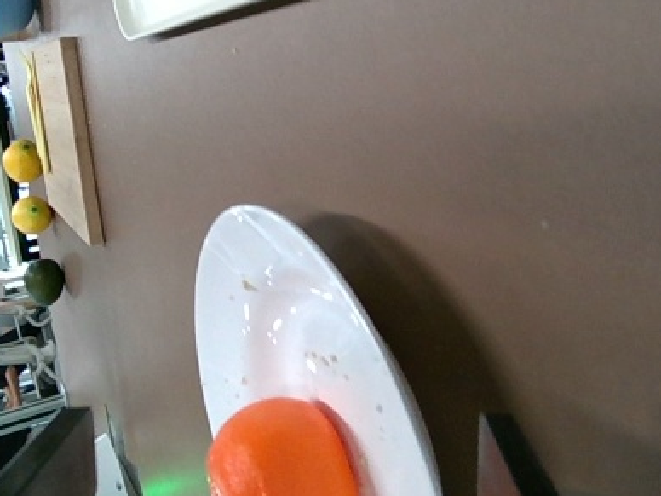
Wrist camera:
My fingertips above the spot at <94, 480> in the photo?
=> yes
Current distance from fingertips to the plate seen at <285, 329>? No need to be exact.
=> 169 mm
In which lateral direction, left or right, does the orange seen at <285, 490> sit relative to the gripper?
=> left
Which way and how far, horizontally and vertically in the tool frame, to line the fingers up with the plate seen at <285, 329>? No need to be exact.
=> 13 mm left and 31 mm down
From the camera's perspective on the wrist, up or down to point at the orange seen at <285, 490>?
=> down
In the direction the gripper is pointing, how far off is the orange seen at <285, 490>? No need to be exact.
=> 107 mm
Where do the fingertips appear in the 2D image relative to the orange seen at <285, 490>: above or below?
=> above
